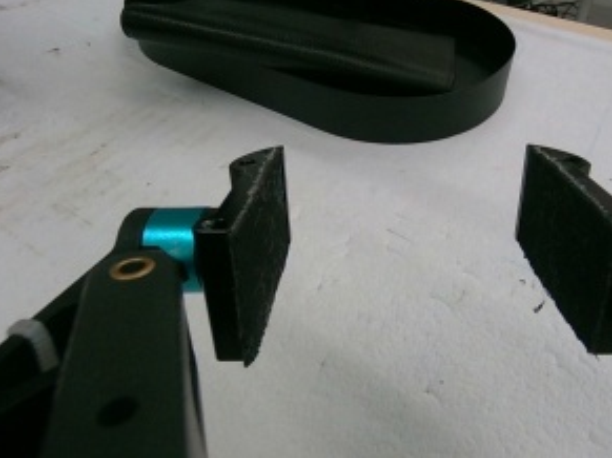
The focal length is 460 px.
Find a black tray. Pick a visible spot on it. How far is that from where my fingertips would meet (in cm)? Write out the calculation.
Where the fingertips would meet: pixel (403, 240), depth ≈ 11.2 cm
Black tray: pixel (375, 110), depth ≈ 24.0 cm
Forward = object depth − fingertip depth = 24.0 − 11.2 = 12.8 cm
Right of the fingertips ≈ -0.4 cm
Down from the fingertips ≈ -5.9 cm
Straight-line distance = √(forward² + right² + down²) = √(12.8² + (-0.4)² + (-5.9)²) = 14.1 cm
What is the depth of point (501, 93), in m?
0.28
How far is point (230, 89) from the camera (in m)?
0.29
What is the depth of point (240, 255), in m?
0.08
